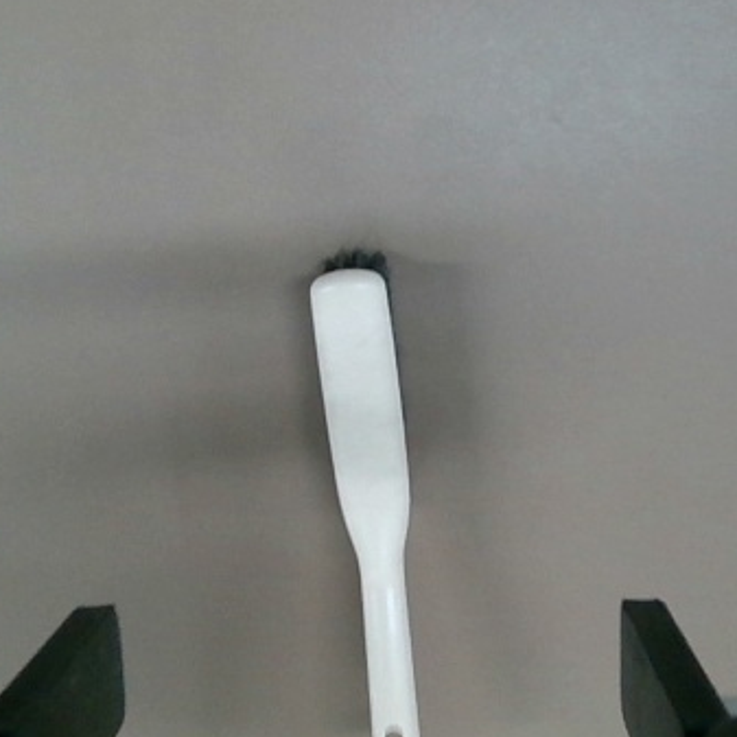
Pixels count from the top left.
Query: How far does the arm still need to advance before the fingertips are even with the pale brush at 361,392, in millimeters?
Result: 280 millimeters
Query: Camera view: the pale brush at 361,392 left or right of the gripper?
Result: left
